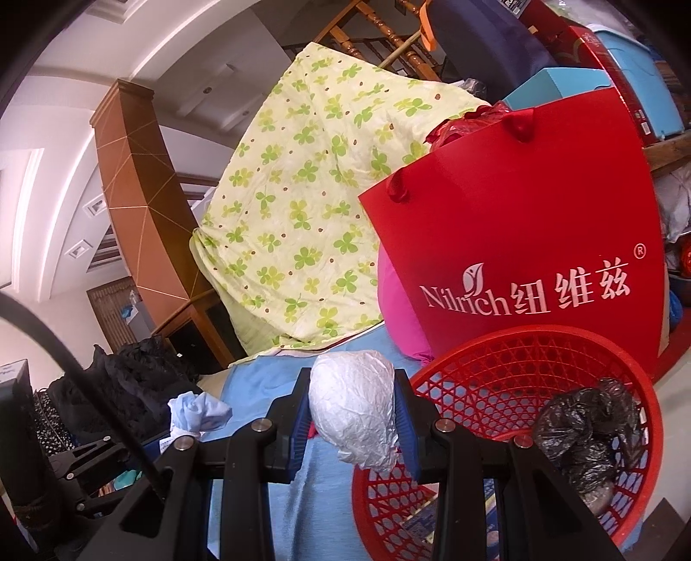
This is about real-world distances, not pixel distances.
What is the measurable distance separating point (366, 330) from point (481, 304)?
0.686m

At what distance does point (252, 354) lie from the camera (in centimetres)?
135.5

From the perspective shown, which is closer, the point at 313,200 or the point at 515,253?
the point at 515,253

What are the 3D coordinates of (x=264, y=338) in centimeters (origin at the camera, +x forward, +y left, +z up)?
(131.0, 43.8, -17.8)

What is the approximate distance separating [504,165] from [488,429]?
0.920ft

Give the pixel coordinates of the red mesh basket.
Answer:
(540, 345)

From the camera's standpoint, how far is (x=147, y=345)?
1077 millimetres

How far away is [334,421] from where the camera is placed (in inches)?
3.89

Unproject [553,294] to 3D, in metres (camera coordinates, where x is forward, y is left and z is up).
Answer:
(0.186, -0.183, 0.008)

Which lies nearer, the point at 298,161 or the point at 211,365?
the point at 298,161

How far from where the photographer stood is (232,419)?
2.399 feet

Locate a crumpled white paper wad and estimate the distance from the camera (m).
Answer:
(352,406), 0.101 m

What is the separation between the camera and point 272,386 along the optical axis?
825mm

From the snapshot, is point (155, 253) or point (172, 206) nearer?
point (155, 253)

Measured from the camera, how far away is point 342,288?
110.0 centimetres

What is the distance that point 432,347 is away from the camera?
1.311 ft

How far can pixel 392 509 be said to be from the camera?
0.543ft

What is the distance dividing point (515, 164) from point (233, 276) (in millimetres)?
1285

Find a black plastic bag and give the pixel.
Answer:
[583, 427]

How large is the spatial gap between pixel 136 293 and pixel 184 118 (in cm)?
318.3
